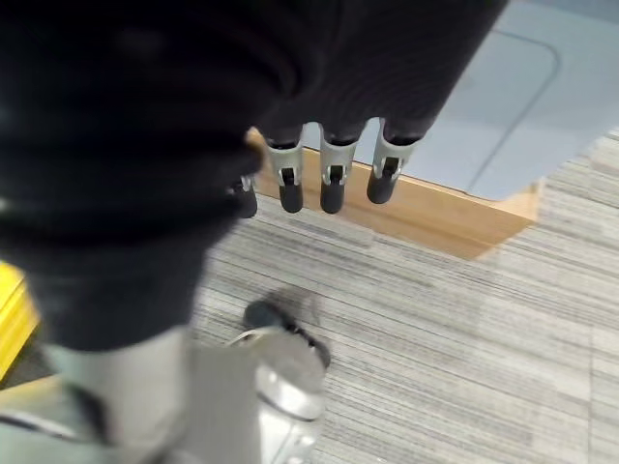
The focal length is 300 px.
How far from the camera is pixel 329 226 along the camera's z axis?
0.658 metres

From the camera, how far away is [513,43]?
29.1cm

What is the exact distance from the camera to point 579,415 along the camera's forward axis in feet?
1.791

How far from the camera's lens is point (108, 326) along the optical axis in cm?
6.8

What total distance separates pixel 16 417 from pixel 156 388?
0.171 ft

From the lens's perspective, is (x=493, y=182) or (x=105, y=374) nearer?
(x=105, y=374)

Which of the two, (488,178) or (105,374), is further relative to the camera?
(488,178)

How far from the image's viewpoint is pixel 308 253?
2.075 feet

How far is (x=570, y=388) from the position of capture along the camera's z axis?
563 mm

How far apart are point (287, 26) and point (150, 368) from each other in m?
0.087

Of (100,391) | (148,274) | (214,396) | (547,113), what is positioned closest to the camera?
(148,274)

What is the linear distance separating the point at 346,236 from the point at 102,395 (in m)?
0.594

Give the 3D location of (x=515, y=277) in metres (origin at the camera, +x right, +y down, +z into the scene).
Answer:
(0.458, 0.065, 0.638)

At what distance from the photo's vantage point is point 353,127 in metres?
0.092

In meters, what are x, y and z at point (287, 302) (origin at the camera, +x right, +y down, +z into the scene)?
(-0.014, 0.108, 0.592)

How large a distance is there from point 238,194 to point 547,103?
378mm

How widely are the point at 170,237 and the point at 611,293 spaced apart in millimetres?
903

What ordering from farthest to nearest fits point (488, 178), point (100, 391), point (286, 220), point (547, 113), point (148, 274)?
point (286, 220)
point (488, 178)
point (547, 113)
point (100, 391)
point (148, 274)

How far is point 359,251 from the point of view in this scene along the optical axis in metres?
0.641

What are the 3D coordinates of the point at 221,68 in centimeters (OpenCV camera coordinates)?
(-1.2, -3.0, 5.1)

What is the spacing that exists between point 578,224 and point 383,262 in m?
0.471

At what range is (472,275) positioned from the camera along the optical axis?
635 millimetres

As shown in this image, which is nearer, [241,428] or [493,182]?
[241,428]
